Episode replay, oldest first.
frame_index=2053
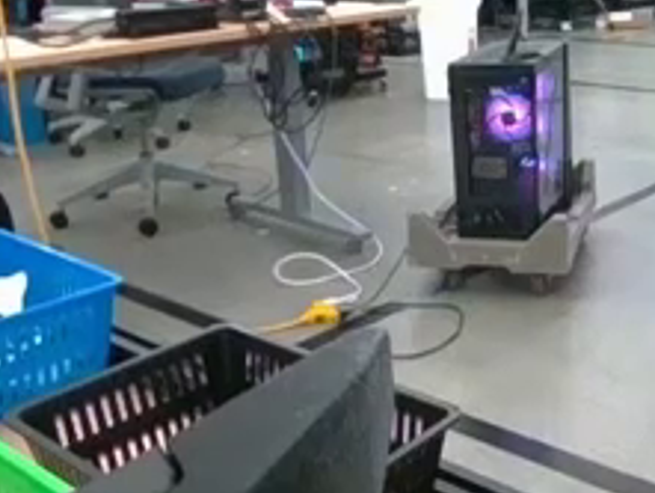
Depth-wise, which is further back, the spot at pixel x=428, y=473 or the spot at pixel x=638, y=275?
the spot at pixel x=638, y=275
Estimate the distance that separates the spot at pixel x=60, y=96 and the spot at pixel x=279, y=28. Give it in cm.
137 cm
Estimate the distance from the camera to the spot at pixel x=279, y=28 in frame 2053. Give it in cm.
247 cm
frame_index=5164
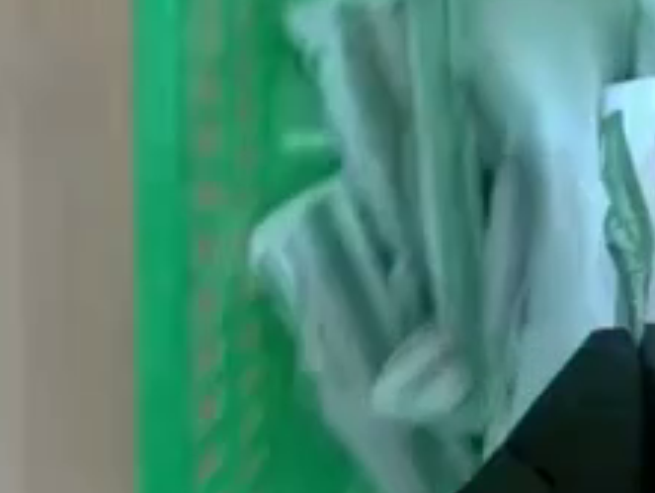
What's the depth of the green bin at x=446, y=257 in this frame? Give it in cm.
15 cm
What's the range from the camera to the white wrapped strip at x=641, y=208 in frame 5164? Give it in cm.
14 cm
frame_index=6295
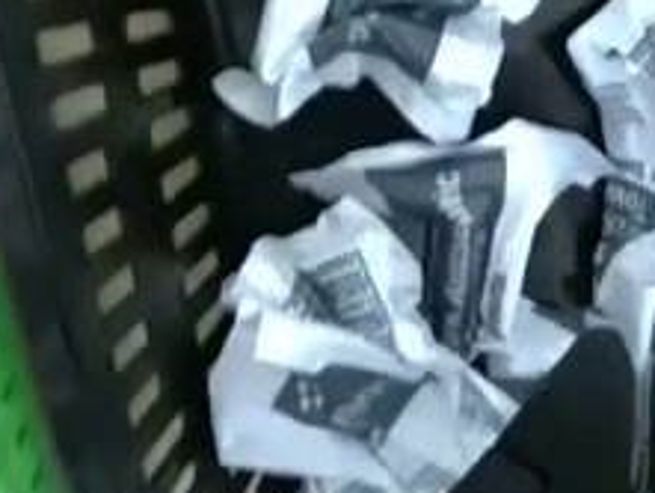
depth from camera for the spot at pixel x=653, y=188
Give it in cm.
14 cm
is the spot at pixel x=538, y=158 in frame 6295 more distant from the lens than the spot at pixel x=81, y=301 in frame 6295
yes
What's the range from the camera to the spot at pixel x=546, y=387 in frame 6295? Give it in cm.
8 cm
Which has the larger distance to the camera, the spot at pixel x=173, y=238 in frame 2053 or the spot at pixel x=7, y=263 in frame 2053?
the spot at pixel x=173, y=238 in frame 2053
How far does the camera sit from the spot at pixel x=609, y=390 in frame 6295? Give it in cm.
8 cm
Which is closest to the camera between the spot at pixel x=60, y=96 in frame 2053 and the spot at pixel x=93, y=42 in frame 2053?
the spot at pixel x=93, y=42 in frame 2053
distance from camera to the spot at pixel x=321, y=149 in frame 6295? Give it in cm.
15 cm
